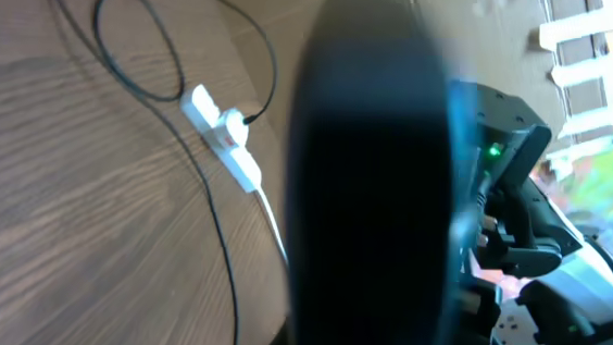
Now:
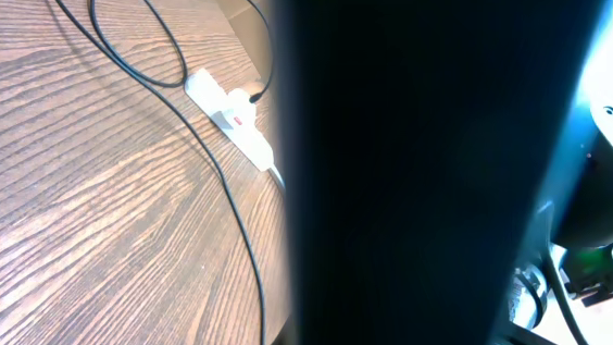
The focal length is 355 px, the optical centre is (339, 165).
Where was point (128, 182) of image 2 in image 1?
[107, 198]
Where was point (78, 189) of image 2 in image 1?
[52, 204]
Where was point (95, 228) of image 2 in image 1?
[63, 247]
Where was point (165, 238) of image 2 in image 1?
[138, 261]
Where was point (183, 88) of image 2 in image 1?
[177, 103]
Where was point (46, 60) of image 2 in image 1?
[40, 66]
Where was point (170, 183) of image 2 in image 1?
[151, 201]
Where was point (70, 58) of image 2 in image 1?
[65, 66]
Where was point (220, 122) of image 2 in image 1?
[210, 140]
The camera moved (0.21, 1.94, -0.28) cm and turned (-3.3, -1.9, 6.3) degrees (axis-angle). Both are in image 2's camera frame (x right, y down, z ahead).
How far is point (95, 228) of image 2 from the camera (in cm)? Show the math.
Match in image 1: (63, 247)
Lens distortion: small
Without the rotation = (63, 247) rotated by (3.3, 1.9, -6.3) degrees = (94, 252)
Shift in y = 252 - 228 = 24 px
Pixels from centre = 252 - 165 = 87 px
Depth = (focal length * move down - pixels from centre * move ahead) / shift = (355 * 1.94 - 87 * (-0.28)) / 24 = (688.7 - (-24.36)) / 24 = 713.06 / 24 = 29.7 cm
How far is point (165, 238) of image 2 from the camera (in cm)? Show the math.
Match in image 1: (138, 261)
Lens distortion: small
Without the rotation = (138, 261) rotated by (3.3, 1.9, -6.3) degrees = (166, 258)
Shift in y = 258 - 238 = 20 px
Pixels from centre = 258 - 165 = 93 px
Depth = (focal length * move down - pixels from centre * move ahead) / shift = (355 * 1.94 - 93 * (-0.28)) / 20 = (688.7 - (-26.04)) / 20 = 714.74 / 20 = 35.7 cm
